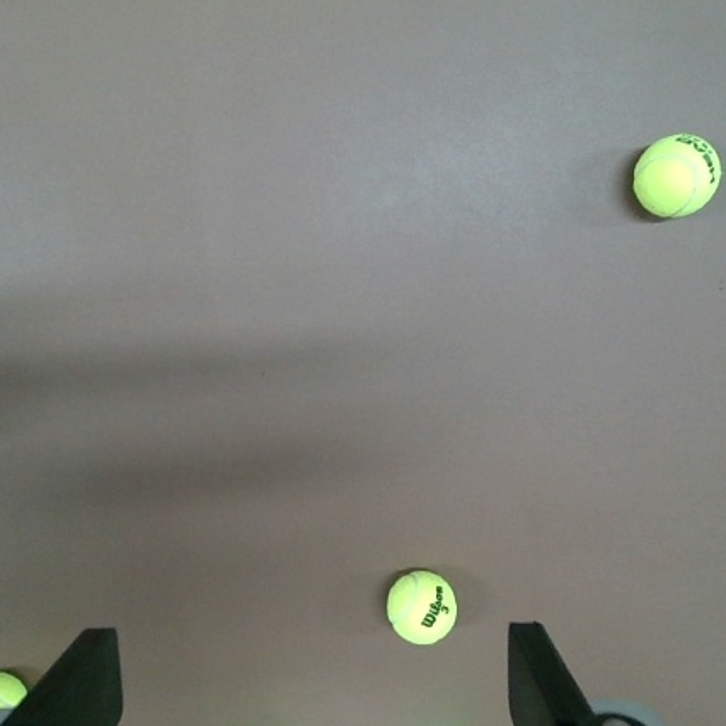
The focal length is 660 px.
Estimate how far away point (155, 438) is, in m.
0.65
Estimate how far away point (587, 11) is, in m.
0.55
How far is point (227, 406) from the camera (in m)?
0.64
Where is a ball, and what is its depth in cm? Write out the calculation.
Location: (679, 171)
Endpoints: (659, 140), (695, 211)
Size in the image = sqrt((695 - 659)^2 + (211 - 140)^2) = 80 px
True size ≈ 6.5 cm
Distance = focal length * true size / size in the image = 660 * 6.5 / 80 = 53.6 cm
